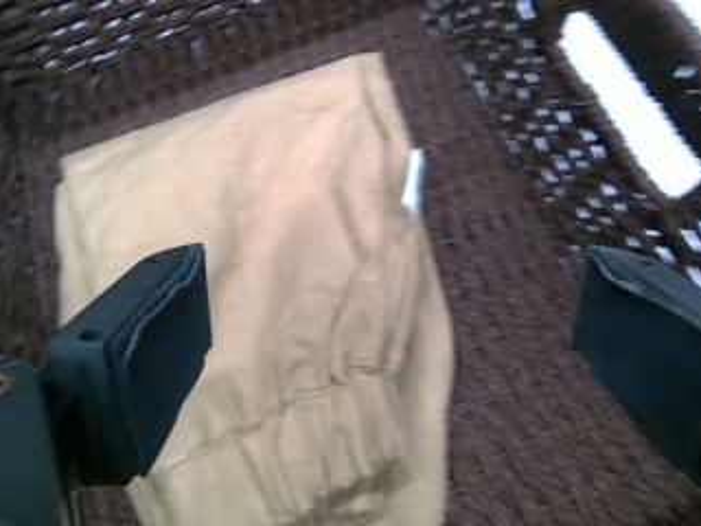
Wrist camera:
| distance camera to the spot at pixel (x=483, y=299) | 231 millimeters |
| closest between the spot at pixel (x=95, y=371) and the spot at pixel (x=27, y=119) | the spot at pixel (x=95, y=371) |
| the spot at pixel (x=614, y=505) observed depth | 202 millimeters |
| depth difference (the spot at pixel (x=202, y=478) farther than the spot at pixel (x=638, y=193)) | 31 millimeters |
